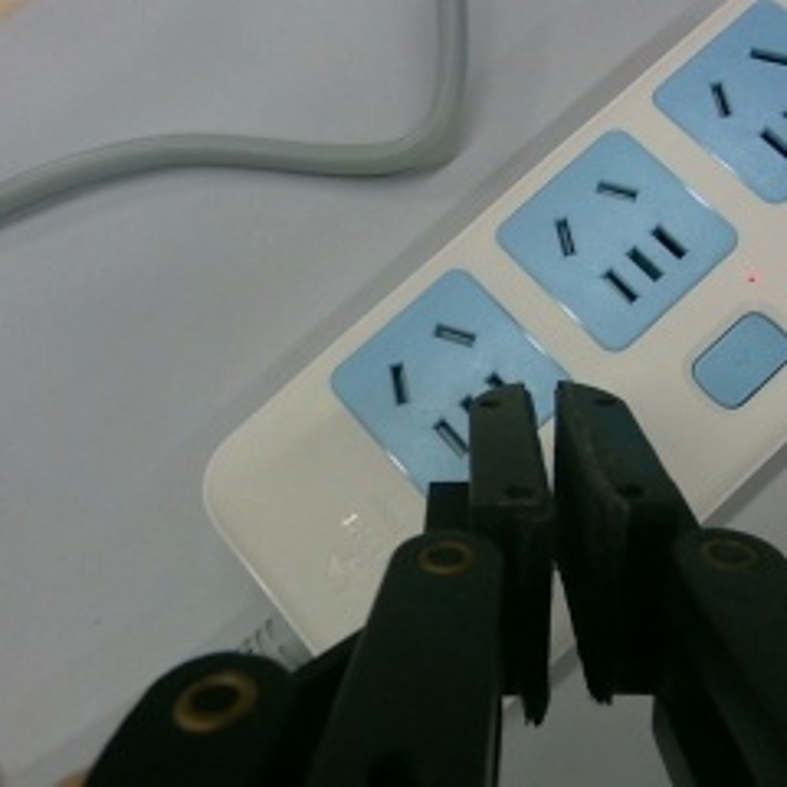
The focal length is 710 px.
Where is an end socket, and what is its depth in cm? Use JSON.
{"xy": [447, 385], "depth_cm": 13.2}
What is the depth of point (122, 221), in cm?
18.1
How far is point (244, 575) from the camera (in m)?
0.16
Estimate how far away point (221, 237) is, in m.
0.18
